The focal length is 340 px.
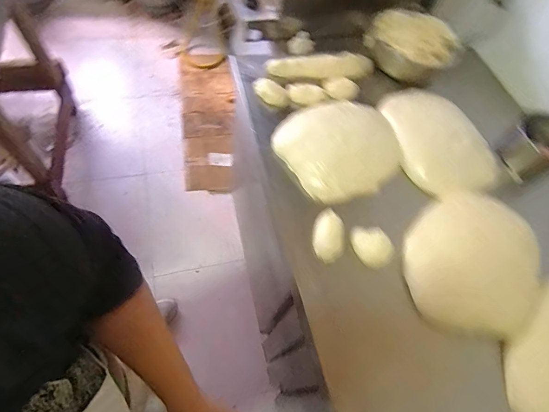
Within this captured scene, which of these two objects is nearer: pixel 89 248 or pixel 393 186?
pixel 89 248

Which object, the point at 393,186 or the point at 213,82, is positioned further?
the point at 213,82

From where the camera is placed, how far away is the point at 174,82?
6.363ft

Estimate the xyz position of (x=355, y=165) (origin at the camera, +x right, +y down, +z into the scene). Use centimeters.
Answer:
(17.5, -8.8, 72.7)

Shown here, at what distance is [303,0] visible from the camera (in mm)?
1034

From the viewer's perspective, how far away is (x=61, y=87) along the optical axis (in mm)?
1694

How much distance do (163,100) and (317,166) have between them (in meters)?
1.433

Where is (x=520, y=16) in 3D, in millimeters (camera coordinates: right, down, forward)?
(740, -568, 989)

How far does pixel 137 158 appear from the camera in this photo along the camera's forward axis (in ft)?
5.585

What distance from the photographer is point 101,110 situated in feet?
5.876

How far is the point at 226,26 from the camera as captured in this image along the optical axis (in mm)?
2088

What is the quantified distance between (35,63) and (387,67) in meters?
1.554

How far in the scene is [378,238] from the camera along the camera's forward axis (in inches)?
26.43

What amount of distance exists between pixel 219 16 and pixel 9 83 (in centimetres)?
116.6

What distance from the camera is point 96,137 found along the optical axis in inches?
68.14

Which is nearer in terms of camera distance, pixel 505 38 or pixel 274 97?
pixel 274 97

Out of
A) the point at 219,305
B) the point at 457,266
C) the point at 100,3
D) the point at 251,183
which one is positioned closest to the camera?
the point at 457,266

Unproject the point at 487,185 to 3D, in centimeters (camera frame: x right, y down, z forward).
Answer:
(48.9, -4.7, 76.0)

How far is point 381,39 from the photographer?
3.245 ft

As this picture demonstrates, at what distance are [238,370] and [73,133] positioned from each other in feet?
4.513

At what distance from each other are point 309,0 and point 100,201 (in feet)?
3.943

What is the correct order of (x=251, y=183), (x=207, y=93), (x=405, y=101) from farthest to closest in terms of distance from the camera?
(x=207, y=93) → (x=251, y=183) → (x=405, y=101)

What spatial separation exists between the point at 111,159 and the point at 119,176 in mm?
119
